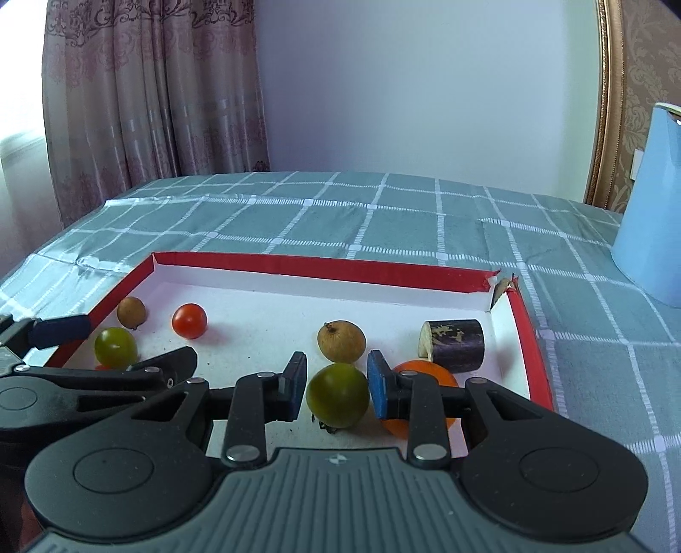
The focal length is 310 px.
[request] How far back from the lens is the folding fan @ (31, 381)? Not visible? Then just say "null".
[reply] null
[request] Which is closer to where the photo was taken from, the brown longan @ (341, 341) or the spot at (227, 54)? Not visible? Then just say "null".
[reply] Should be the brown longan @ (341, 341).
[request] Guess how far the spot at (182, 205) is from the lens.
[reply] Looks like 47.9 cm.
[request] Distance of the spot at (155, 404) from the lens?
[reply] Around 7.1 cm.
